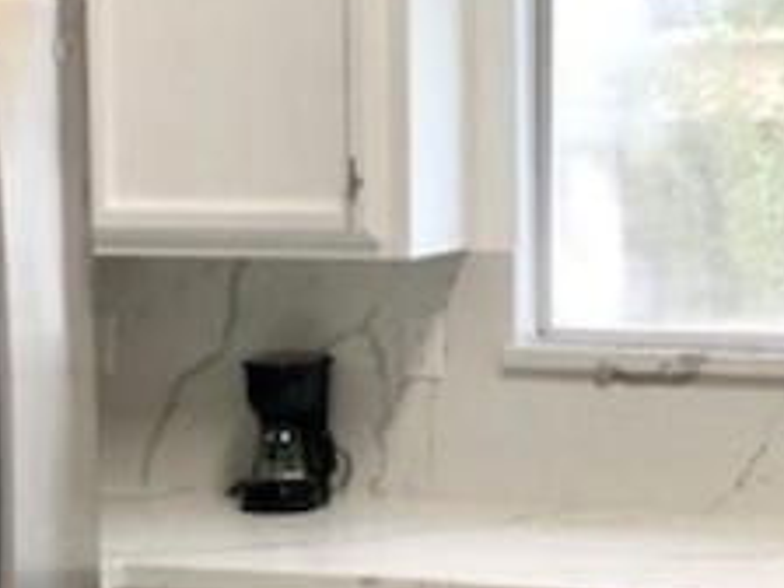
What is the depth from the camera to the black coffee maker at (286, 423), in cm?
403.1
